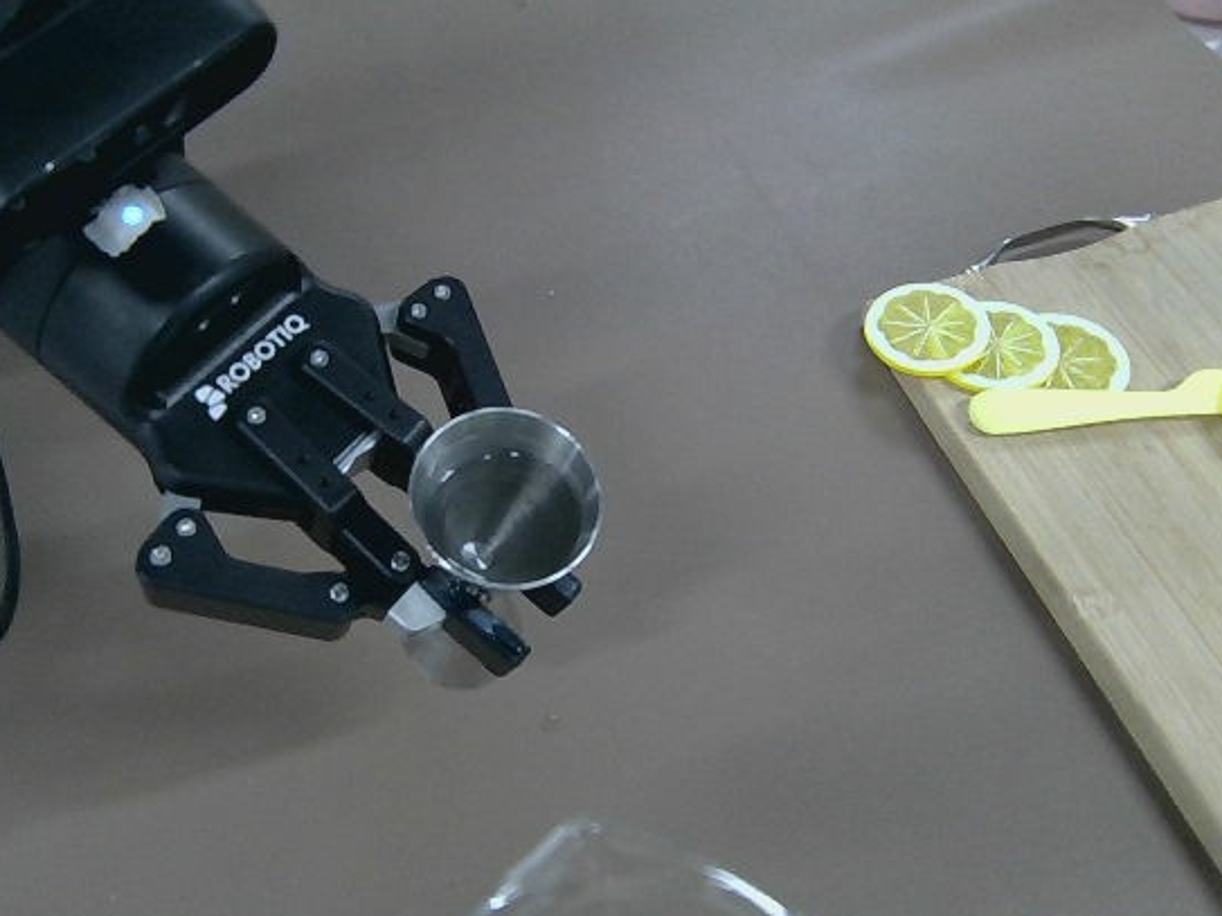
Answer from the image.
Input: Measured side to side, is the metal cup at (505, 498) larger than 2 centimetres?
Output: yes
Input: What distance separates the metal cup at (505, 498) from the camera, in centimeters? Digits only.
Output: 27.3
